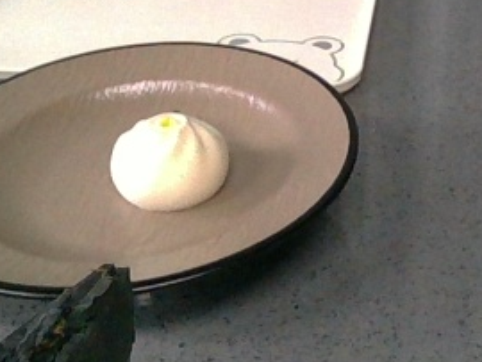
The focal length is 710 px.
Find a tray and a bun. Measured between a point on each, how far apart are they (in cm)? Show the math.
Tray: pixel (134, 13), depth: about 62.4 cm
Bun: pixel (172, 159), depth: about 33.4 cm
Difference in the image plane: about 15.7 cm
Depth difference = 62.4 - 33.4 = 29.0 cm
Straight-line distance = sqrt(difference in the image plane^2 + depth difference^2) = sqrt(15.7^2 + 29.0^2) = 33.0 cm
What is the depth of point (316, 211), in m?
0.31
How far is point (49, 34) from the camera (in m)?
0.58
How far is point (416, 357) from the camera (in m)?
0.30
